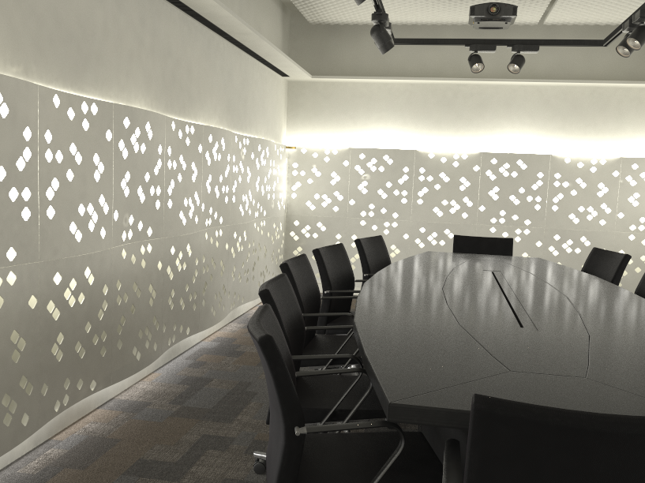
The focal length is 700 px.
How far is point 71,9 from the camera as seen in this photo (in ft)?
9.42

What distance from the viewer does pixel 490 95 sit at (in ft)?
21.1

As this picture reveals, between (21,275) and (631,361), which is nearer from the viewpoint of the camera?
(631,361)

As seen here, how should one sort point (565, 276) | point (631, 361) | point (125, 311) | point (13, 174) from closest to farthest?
1. point (631, 361)
2. point (13, 174)
3. point (125, 311)
4. point (565, 276)

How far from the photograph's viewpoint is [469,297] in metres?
2.86

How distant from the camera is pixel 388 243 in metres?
6.57

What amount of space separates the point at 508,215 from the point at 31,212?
471 cm

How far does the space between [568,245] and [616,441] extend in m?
5.43

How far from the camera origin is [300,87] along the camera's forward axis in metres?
6.73

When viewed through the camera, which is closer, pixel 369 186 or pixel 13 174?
pixel 13 174

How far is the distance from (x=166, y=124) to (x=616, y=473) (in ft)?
10.1

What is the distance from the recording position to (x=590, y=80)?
606 cm

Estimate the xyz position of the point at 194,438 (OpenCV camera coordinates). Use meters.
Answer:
(-0.54, 0.83, 2.93)

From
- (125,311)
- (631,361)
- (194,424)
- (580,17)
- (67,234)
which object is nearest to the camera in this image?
(631,361)

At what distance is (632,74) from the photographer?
622 centimetres

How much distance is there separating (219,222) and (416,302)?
7.78 feet

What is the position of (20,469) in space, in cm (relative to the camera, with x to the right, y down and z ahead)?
(-112, 84, 255)

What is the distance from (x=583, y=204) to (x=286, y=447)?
5.27 m

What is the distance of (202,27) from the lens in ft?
14.4

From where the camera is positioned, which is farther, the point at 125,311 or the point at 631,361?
the point at 125,311

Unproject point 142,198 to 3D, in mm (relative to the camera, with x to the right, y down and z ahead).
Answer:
(-936, -223, 3637)

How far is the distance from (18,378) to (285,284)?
1.03 metres

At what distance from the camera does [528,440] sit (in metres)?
1.18
